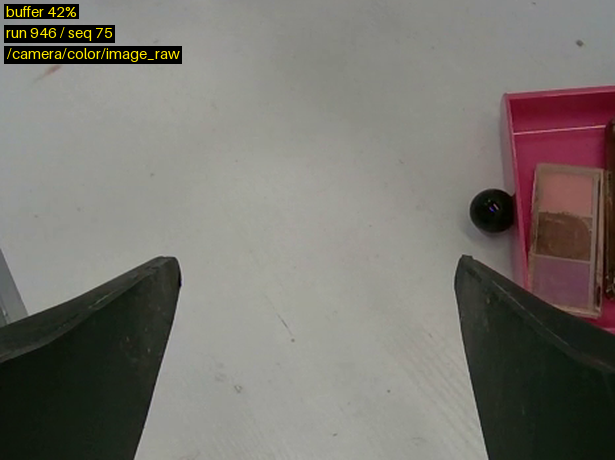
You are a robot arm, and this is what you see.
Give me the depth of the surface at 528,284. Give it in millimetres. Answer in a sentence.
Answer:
The picture puts the surface at 528,284 at a depth of 314 mm.
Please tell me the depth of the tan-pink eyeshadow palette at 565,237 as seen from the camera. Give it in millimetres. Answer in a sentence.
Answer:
The z-distance from the camera to the tan-pink eyeshadow palette at 565,237 is 329 mm.
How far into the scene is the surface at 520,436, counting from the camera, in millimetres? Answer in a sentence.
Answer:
Seen from the camera, the surface at 520,436 lies at a depth of 99 mm.
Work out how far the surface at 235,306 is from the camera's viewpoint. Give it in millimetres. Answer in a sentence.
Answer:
The surface at 235,306 appears at a camera distance of 374 mm.
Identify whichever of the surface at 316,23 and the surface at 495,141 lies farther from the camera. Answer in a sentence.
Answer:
For the surface at 316,23 versus the surface at 495,141, the deeper object is the surface at 316,23.
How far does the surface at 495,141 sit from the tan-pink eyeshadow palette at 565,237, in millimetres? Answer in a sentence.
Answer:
The straight-line distance between the tan-pink eyeshadow palette at 565,237 and the surface at 495,141 is 95 mm.
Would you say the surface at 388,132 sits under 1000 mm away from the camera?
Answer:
yes
